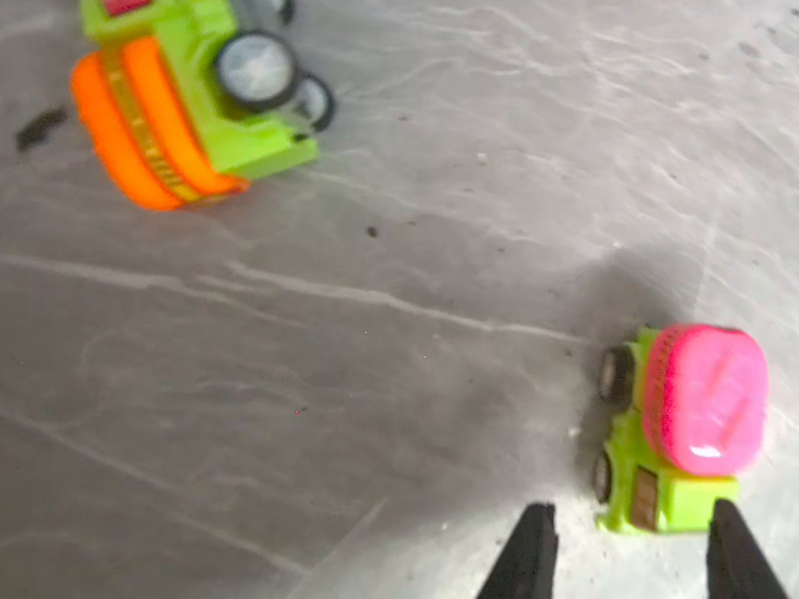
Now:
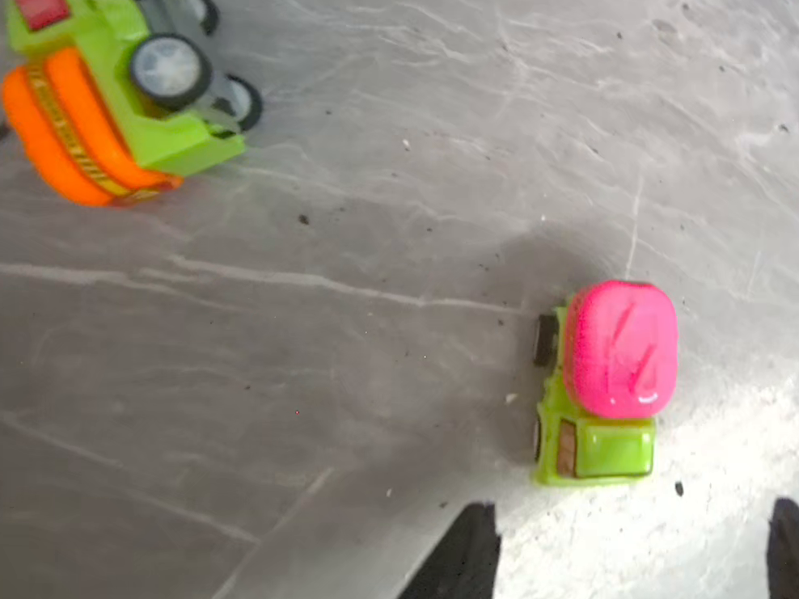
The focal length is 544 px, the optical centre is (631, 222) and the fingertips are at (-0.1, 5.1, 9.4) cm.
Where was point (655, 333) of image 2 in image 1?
[748, 386]
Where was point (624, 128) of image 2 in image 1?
[703, 154]
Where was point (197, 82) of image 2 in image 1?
[286, 87]
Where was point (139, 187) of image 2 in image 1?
[211, 193]
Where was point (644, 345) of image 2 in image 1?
[737, 398]
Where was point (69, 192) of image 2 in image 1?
[138, 195]
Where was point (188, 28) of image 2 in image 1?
[269, 22]
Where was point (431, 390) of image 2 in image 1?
[493, 421]
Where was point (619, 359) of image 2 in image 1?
[711, 412]
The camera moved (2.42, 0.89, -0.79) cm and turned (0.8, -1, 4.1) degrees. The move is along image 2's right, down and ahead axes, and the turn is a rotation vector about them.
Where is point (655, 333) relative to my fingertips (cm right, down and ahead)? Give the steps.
In image 1: (748, 386)
Lens distortion: small
With the camera's turn undone = (748, 386) rotated by (-0.8, 1, -4.1) degrees = (770, 386)
Parallax in x = 770 - 655 = 115 px
Pixels from centre = 770 - 631 = 139 px
Depth = (focal length · move right - pixels from centre · move ahead) / parallax = (544 · 2.42 - 139 · (-0.79)) / 115 = (1316.48 - (-109.81)) / 115 = 1426.29 / 115 = 12.4 cm
Right of the camera = (x - centre x) · depth / focal length = (655 - 631) · 12.4 / 544 = 0.5 cm
Down from the camera = (y - centre y) · depth / focal length = (333 - 222) · 12.4 / 544 = 2.5 cm
Offset = (right, down, depth) - fingertips = (0.5, 2.5, 12.4) - (-0.1, 5.1, 9.4) = (0.6, -2.6, 3.0) cm
If I closed now, would that point be between the fingertips? no
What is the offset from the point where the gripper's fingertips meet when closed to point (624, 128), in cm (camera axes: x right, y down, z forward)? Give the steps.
In image 1: (703, 154)
Lens distortion: small
With the camera's turn undone = (703, 154) rotated by (-0.8, 1, -4.1) degrees = (708, 156)
Parallax in x = 708 - 624 = 84 px
Pixels from centre = 708 - 631 = 77 px
Depth = (focal length · move right - pixels from centre · move ahead) / parallax = (544 · 2.42 - 77 · (-0.79)) / 84 = (1316.48 - (-60.83)) / 84 = 1377.31 / 84 = 16.4 cm
Right of the camera = (x - centre x) · depth / focal length = (624 - 631) · 16.4 / 544 = -0.2 cm
Down from the camera = (y - centre y) · depth / focal length = (128 - 222) · 16.4 / 544 = -2.8 cm
Offset = (right, down, depth) - fingertips = (-0.2, -2.8, 16.4) - (-0.1, 5.1, 9.4) = (-0.1, -7.9, 7.0) cm
If I closed now, would that point be between the fingertips? no
